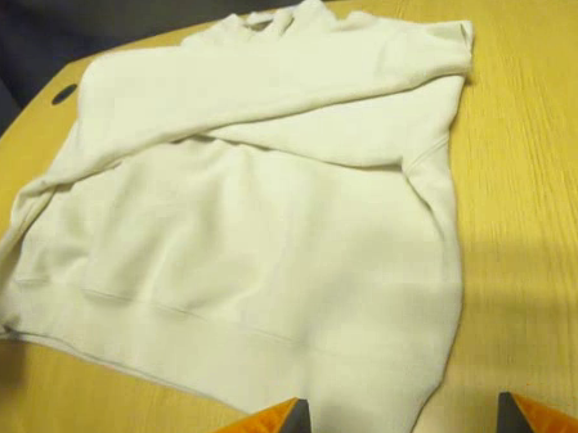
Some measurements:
The cream long-sleeved garment at x=249, y=237 and the point at x=461, y=333 are 0.158 meters apart.
The actual distance between the point at x=328, y=419 and the point at x=403, y=342 is close to 0.063 meters.
Along the camera's viewing axis, the point at x=187, y=76 is 0.440 meters out.
As the crow flies, the point at x=99, y=37 to the point at x=318, y=260 is 0.759 meters.
The distance separating the point at x=187, y=76 and the point at x=101, y=198 is roughly 0.180 meters.
Of the two, the cream long-sleeved garment at x=249, y=237 and the point at x=461, y=333, the farther is the cream long-sleeved garment at x=249, y=237.
